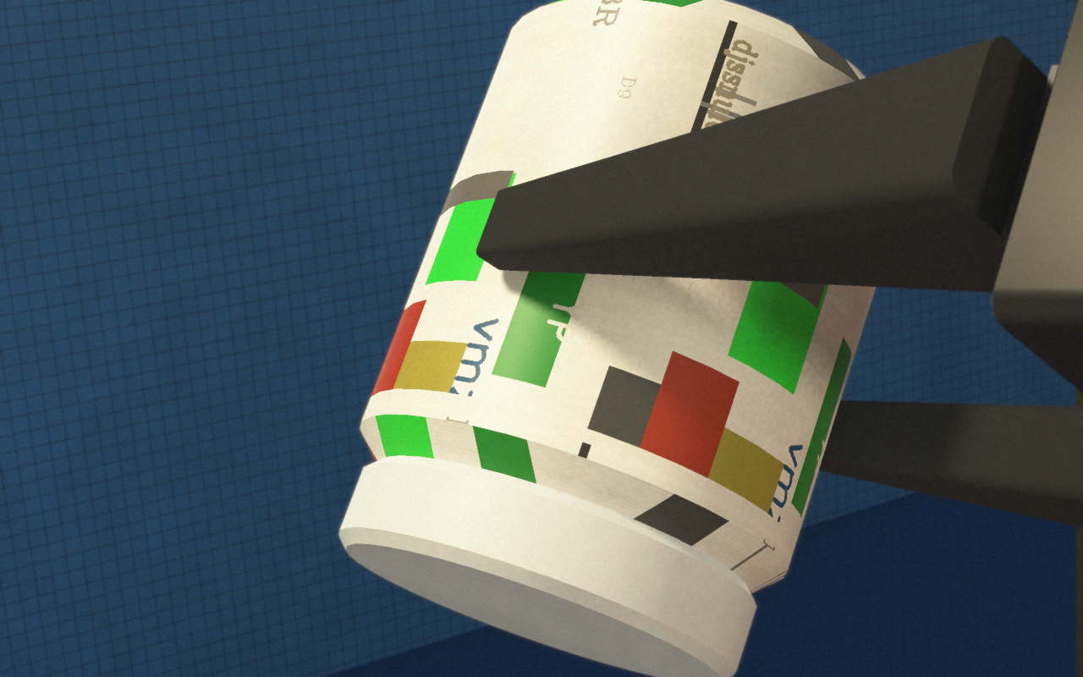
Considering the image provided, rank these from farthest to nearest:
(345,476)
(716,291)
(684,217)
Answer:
(345,476) → (716,291) → (684,217)

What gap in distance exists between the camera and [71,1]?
2.280m

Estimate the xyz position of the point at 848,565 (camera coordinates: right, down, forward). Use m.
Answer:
(0.472, 0.350, 2.887)

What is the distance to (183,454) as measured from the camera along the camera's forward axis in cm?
246.0

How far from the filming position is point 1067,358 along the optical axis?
19.4cm

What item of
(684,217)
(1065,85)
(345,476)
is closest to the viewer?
(1065,85)

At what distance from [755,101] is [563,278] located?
42 millimetres

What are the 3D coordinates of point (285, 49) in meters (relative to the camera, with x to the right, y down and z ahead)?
(-0.333, -0.376, 2.438)

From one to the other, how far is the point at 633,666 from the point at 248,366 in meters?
2.199

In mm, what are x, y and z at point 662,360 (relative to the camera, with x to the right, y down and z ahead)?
(18, 3, 283)

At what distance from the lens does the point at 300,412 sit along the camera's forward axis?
2.540m

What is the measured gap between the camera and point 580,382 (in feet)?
0.923

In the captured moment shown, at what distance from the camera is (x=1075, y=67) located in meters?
0.196

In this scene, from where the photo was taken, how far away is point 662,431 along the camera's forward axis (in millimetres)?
281

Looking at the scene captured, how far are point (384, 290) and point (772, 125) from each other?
235.9 centimetres

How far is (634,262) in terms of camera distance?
261 mm

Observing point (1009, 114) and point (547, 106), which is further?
point (547, 106)

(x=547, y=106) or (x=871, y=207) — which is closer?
(x=871, y=207)

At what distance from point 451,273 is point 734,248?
0.239 feet

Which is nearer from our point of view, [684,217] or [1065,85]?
[1065,85]

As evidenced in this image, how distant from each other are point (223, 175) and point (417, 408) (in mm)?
2179

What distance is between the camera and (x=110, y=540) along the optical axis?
2.427 meters
